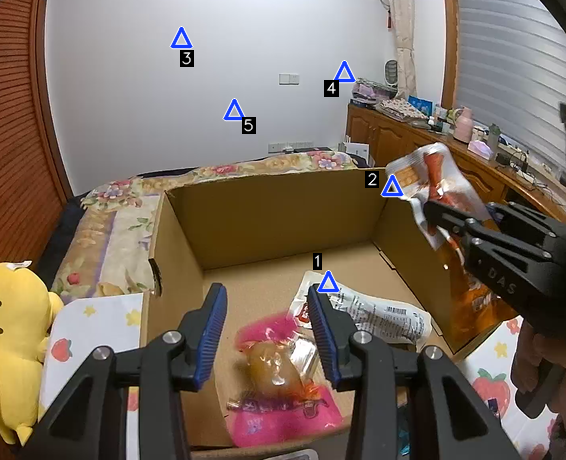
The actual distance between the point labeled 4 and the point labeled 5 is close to 102.9 centimeters.
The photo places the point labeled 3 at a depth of 123.3 centimeters.
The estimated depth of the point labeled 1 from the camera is 29.8 centimeters.
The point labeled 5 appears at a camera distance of 172.4 centimeters.
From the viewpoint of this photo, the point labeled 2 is 19.5 centimeters away.
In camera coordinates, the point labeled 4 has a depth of 179.0 centimeters.
